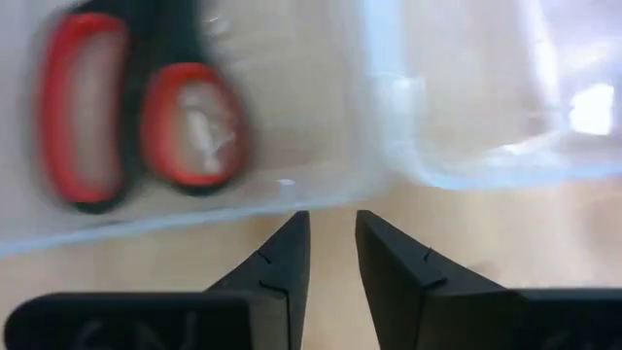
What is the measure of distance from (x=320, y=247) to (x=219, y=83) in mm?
71

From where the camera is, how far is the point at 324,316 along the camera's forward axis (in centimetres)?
12.4

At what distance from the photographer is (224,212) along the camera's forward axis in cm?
11.6

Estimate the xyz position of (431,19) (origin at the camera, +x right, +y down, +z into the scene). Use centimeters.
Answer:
(4.8, -6.1, 12.5)

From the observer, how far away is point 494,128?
0.425 ft

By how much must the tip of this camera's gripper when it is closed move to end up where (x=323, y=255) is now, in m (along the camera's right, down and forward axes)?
(-0.005, 0.012, 0.014)

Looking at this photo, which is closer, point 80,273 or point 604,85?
point 80,273

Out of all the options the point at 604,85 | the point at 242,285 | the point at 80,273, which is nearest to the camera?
the point at 242,285

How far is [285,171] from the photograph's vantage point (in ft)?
0.388

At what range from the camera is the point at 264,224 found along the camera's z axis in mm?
119

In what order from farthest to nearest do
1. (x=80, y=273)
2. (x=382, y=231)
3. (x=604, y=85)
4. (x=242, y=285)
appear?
(x=604, y=85) > (x=80, y=273) > (x=382, y=231) > (x=242, y=285)

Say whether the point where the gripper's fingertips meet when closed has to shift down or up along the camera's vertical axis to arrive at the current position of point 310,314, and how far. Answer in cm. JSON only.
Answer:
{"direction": "down", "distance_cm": 3.6}

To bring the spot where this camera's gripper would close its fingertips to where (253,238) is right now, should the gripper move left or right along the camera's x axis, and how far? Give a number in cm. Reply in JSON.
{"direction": "left", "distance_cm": 3.2}

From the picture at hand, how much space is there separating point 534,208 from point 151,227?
153mm

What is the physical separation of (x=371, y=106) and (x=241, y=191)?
2.33 inches

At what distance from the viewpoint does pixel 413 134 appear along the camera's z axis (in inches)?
4.95

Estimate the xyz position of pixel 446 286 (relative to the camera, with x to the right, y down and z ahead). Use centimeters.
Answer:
(2.6, 2.1, 6.0)

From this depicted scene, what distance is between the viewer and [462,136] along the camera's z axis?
0.421 feet

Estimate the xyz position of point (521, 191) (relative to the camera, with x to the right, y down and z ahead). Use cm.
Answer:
(8.9, 0.6, 13.2)

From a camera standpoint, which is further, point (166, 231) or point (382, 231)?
point (166, 231)

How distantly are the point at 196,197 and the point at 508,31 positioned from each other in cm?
14.0

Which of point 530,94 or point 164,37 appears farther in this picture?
point 530,94

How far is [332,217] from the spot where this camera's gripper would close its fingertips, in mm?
14

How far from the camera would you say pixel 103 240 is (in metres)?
0.111

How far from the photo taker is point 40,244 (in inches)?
4.33

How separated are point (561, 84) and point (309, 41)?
0.352 ft

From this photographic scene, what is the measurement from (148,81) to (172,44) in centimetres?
1.5
